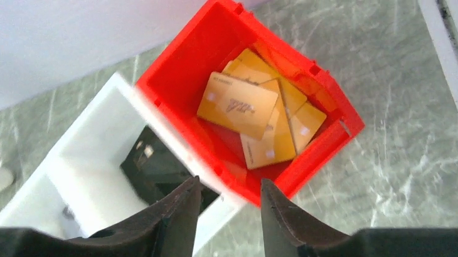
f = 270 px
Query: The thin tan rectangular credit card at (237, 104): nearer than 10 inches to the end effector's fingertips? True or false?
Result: true
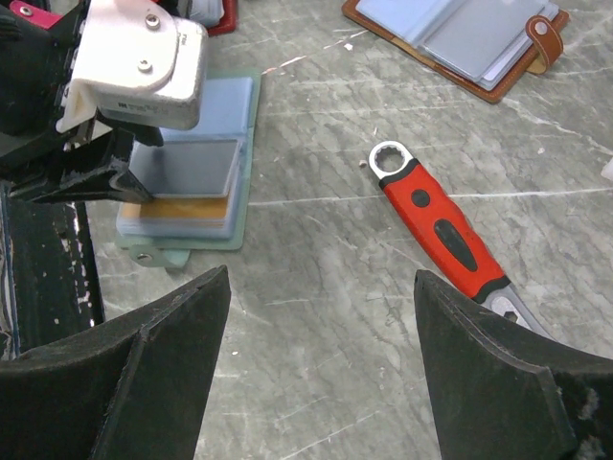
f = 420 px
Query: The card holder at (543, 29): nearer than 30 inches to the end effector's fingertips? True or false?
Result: true
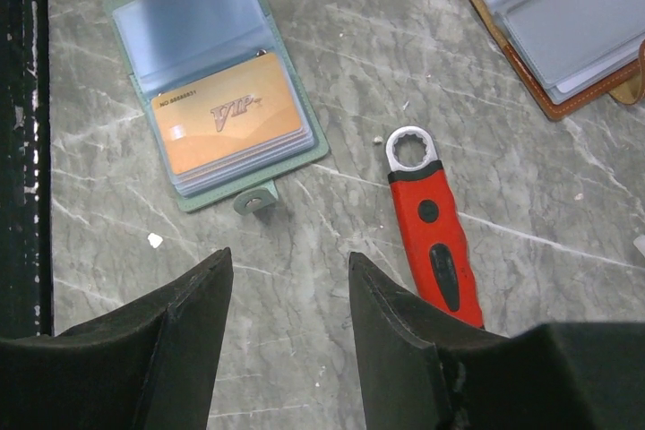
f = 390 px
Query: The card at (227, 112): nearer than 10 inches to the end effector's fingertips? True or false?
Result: true
